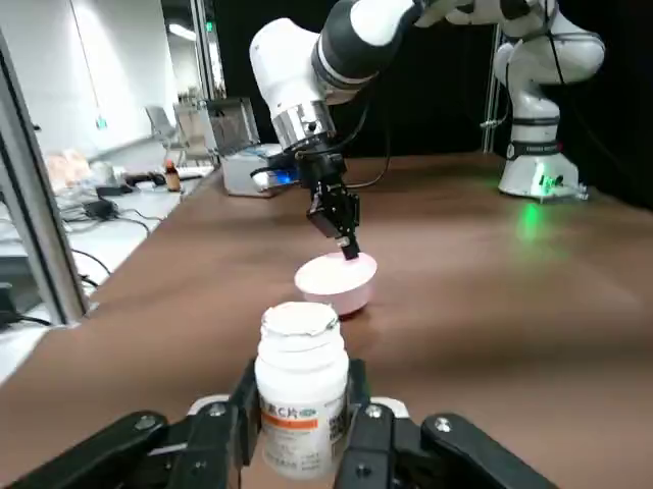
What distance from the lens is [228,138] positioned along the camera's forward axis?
125.5cm

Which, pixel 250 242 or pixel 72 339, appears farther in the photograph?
pixel 250 242

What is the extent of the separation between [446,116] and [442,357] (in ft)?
4.637

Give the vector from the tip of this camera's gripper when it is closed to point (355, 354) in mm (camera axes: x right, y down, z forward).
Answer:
(42, 80, 341)

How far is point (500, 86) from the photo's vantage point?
1.581 meters

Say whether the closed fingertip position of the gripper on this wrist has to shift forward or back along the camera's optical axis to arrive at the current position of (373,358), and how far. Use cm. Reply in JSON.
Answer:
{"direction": "forward", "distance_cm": 33.3}

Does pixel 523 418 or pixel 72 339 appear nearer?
pixel 523 418

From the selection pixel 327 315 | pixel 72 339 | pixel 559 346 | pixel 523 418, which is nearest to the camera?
pixel 327 315

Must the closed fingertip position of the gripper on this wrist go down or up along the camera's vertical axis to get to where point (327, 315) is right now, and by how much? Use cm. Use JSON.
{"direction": "up", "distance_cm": 2.8}

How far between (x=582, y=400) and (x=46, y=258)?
67.3cm

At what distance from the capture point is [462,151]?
5.653 feet

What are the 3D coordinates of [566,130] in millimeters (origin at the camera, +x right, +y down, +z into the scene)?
(648, -325, 1067)

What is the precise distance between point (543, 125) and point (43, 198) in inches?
42.10

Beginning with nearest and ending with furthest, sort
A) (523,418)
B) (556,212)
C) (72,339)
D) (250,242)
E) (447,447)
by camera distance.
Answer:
(447,447) → (523,418) → (72,339) → (250,242) → (556,212)

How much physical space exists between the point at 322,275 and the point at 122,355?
0.958 ft

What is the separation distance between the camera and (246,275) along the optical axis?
713mm

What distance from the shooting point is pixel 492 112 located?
162.9 centimetres

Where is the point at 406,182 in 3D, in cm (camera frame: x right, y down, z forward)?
(25.3, -21.8, 128.0)

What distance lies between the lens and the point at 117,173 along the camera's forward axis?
144.9 cm

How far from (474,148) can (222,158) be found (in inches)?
43.54

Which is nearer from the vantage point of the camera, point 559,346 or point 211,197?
point 559,346

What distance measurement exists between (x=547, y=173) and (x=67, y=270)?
1.080 m

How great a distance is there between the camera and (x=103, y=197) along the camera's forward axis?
128.0 cm

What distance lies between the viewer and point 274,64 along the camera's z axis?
58.3cm

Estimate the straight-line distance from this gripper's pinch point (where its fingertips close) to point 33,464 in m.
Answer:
0.375

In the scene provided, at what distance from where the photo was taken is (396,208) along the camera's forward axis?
1.035 m

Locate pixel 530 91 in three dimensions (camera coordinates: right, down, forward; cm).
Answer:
(51.4, -40.6, 99.9)
